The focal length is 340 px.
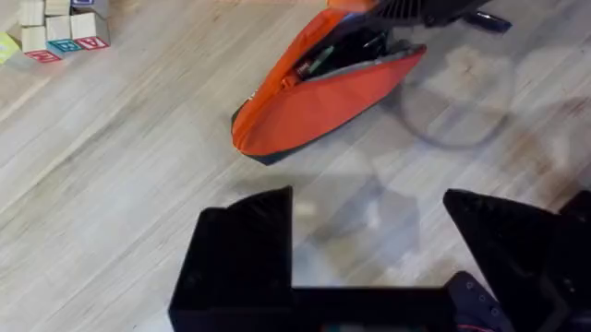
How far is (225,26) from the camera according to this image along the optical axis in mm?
430

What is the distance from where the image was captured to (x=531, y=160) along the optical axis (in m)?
0.410

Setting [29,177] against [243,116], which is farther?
[29,177]

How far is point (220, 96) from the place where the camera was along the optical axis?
0.422 metres

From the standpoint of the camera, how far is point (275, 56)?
16.76 inches

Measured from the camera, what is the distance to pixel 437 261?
40.1 cm

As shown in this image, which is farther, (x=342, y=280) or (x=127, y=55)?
(x=127, y=55)

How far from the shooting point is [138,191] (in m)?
0.413

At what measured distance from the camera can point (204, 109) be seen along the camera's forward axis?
1.382ft

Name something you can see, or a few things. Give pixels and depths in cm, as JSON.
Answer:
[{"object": "bag", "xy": [314, 97], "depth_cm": 33.9}]

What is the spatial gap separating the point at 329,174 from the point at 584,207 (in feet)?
0.984

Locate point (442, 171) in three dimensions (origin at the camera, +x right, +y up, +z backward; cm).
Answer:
(18.3, -0.3, -41.0)

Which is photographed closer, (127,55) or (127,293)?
(127,293)

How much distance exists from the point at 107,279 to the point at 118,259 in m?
0.027

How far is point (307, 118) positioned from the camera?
0.357 metres

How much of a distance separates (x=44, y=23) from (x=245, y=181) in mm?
306

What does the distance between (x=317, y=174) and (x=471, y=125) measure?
0.200 meters

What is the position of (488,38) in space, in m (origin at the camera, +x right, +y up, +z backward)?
(0.247, 0.166, -0.424)
